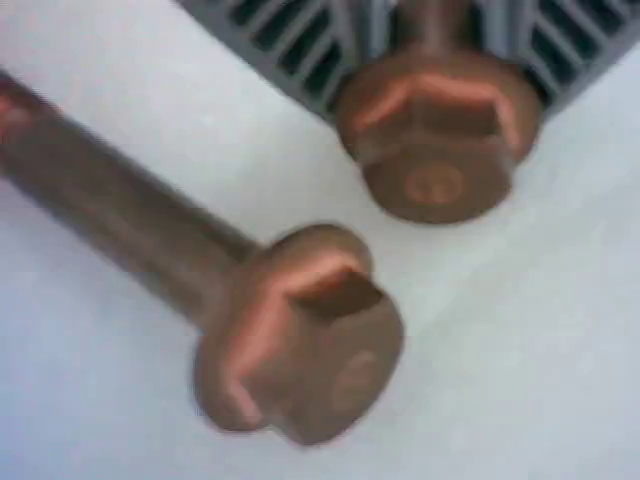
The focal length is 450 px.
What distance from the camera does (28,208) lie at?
10.5cm

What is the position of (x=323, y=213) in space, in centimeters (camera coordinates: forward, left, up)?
(10.0, -0.1, 0.6)

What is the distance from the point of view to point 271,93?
0.293 ft

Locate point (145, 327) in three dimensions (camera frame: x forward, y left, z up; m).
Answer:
(0.121, 0.046, -0.023)

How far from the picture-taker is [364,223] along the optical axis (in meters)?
0.101

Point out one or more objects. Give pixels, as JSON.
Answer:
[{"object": "held bolt", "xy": [435, 140]}]

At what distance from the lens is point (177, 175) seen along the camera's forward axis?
99mm

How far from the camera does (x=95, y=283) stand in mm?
115

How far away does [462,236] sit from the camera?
0.330 feet

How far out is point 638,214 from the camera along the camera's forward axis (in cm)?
9.4

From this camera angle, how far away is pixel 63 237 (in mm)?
108
